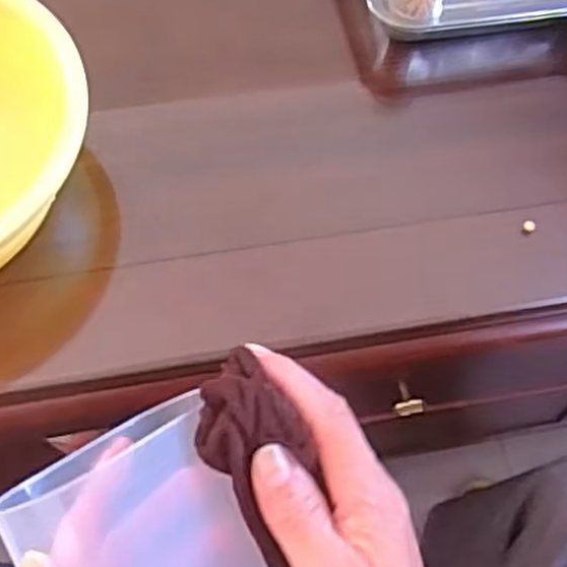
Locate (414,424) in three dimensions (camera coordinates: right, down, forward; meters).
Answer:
(0.154, 0.163, 0.953)

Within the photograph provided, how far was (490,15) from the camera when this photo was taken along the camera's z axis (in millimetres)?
717

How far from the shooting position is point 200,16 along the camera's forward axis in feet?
2.381

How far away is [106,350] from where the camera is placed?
59.0cm

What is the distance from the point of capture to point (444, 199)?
0.755m

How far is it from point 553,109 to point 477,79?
7.8 cm

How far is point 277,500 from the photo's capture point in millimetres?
329

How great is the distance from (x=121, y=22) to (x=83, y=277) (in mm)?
233

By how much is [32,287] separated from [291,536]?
14.61 inches

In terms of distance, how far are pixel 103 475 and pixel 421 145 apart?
488 millimetres

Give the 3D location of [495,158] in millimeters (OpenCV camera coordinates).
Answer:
(205, -123, 760)

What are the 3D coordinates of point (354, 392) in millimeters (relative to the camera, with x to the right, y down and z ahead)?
(61, 93, 701)

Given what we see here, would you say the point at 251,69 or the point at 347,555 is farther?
the point at 251,69

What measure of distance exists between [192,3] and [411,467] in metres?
0.643

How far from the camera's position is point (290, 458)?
0.336m

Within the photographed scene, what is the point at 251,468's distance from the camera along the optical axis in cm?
33.5

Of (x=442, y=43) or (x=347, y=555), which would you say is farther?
(x=442, y=43)

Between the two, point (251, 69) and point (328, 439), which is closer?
point (328, 439)

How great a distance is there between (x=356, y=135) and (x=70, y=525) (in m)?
0.476

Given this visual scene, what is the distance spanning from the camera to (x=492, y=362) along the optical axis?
75.5cm

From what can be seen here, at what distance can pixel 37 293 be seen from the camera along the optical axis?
2.047 ft
